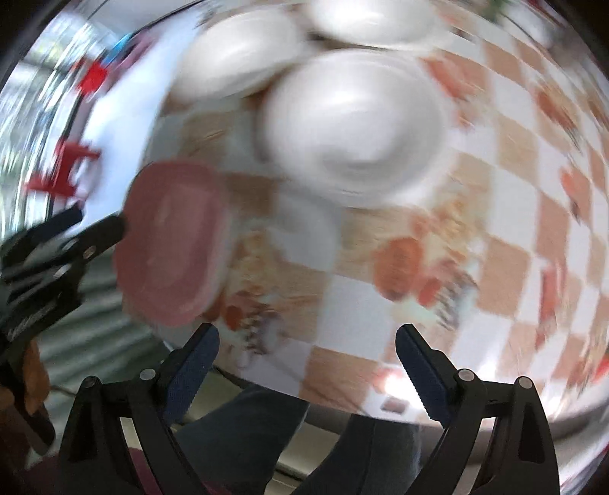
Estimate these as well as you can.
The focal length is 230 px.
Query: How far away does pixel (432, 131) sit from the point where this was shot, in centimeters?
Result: 13.9 centimeters
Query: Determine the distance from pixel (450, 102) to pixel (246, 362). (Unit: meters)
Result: 0.278 meters
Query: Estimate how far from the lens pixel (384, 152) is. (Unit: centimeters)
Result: 14.8 centimeters
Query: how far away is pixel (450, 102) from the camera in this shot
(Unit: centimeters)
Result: 13.3 centimeters
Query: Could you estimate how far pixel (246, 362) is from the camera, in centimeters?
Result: 17.9 centimeters
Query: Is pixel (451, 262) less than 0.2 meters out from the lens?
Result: Yes
